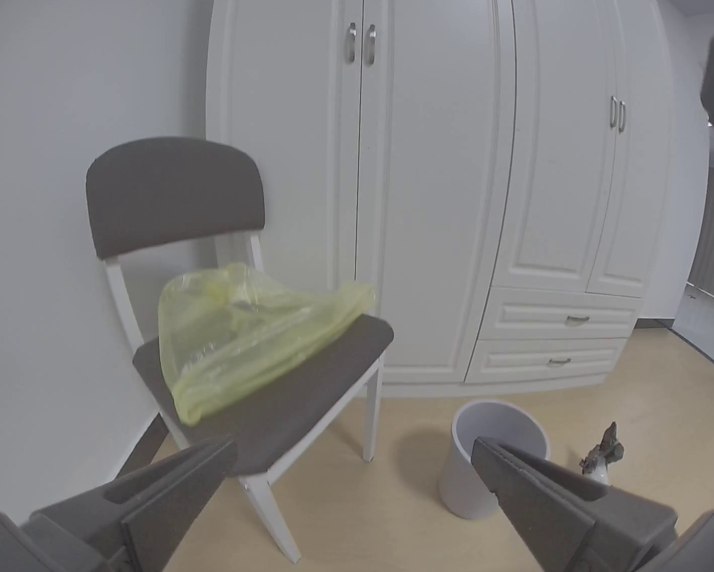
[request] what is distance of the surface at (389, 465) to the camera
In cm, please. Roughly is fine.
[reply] I'd say 63 centimetres.
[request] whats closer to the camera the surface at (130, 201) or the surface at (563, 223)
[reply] The surface at (130, 201) is in front.
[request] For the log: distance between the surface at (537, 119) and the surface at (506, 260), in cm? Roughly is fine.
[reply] It's about 40 centimetres.
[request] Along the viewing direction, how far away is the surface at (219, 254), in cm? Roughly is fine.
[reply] Roughly 68 centimetres.
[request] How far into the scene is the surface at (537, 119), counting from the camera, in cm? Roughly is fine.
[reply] That's 55 centimetres.
